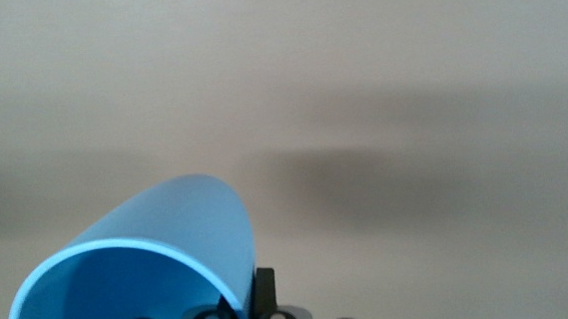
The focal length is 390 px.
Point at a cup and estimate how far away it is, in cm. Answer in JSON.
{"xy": [149, 293], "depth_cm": 18.5}
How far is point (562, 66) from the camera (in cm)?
32.4
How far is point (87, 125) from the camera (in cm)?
36.1
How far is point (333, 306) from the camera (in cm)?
41.1
